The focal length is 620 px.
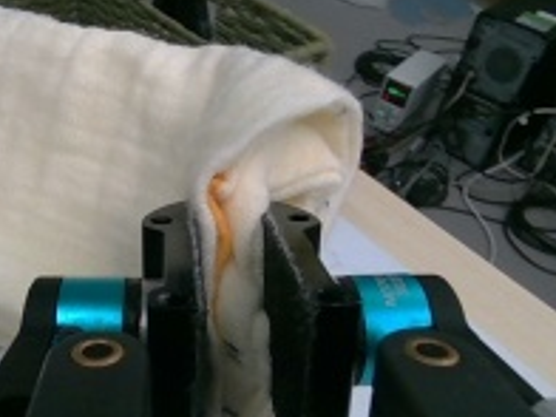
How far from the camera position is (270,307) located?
9.3cm

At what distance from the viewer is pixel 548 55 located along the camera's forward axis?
57.73 inches

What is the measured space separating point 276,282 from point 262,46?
314mm

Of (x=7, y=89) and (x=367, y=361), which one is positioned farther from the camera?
(x=7, y=89)

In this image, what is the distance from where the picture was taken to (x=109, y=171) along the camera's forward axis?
0.132 meters

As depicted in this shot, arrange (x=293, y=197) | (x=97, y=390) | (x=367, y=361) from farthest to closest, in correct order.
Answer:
(x=293, y=197), (x=367, y=361), (x=97, y=390)

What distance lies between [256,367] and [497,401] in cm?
4.0

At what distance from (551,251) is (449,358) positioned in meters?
1.533

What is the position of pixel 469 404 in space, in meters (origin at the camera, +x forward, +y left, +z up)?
(0.064, -0.018, -0.019)

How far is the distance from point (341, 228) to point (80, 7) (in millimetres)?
287

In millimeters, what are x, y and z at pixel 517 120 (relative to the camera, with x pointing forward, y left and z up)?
(1558, -540, 201)

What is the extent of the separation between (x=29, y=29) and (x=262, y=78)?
2.48 inches

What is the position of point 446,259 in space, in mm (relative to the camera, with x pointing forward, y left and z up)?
(441, -110, -35)

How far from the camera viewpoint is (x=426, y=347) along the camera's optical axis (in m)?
0.074

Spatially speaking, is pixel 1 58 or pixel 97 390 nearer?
pixel 97 390

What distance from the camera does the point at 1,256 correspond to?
5.19 inches

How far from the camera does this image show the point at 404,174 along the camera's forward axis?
5.160 feet

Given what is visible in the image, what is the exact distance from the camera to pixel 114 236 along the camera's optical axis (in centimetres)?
13.3

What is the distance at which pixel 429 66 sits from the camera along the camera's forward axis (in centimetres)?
167.9

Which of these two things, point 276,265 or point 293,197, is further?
point 293,197

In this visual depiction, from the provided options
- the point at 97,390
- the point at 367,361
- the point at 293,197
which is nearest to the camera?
the point at 97,390

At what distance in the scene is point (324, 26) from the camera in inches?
85.79

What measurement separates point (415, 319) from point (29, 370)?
48 mm
